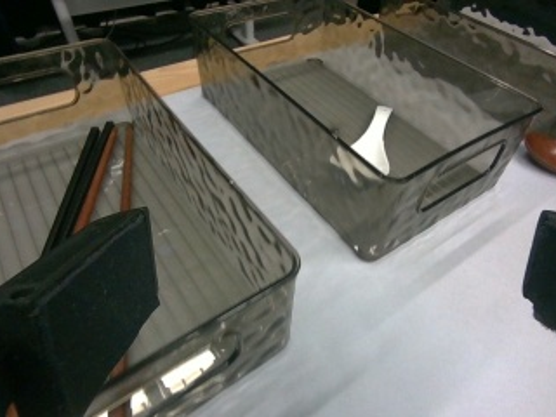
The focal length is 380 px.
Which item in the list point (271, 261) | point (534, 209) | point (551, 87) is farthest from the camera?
point (551, 87)

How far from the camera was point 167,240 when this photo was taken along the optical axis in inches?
10.27

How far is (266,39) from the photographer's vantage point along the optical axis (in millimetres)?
397

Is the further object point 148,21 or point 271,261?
point 148,21

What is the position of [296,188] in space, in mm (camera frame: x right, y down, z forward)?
(15, -15, 293)

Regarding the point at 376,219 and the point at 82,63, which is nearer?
the point at 376,219

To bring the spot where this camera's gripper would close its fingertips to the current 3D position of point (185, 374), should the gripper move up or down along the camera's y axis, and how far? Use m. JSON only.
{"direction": "down", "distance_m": 0.059}

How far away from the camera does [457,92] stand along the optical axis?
30.6 cm

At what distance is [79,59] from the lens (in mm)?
300

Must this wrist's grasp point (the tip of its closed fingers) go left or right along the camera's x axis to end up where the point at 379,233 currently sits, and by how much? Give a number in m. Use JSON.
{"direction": "right", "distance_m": 0.045}

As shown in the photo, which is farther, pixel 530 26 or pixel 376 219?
pixel 530 26

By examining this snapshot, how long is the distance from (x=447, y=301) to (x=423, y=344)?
3.6 centimetres

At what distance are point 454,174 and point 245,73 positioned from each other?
7.51 inches

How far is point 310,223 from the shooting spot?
0.902 ft

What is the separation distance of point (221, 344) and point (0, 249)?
0.612ft

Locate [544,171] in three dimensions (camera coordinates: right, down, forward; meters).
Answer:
(0.238, -0.033, 0.319)

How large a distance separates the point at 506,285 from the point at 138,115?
305 mm

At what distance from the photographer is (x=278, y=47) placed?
1.350 feet

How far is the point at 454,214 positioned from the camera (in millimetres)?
282

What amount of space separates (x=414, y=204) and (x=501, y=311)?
88mm

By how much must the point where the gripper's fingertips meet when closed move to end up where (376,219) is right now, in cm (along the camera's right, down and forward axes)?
(4.1, -0.1, 10.8)

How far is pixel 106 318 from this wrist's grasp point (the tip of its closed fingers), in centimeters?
6.5

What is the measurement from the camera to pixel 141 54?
5.570 ft

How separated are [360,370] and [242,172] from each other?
0.18 m

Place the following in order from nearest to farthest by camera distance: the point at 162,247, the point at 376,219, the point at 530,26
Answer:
the point at 376,219
the point at 162,247
the point at 530,26

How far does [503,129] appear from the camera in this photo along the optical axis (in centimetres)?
23.2

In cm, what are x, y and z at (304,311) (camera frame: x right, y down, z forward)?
(1.7, 6.2, 22.7)
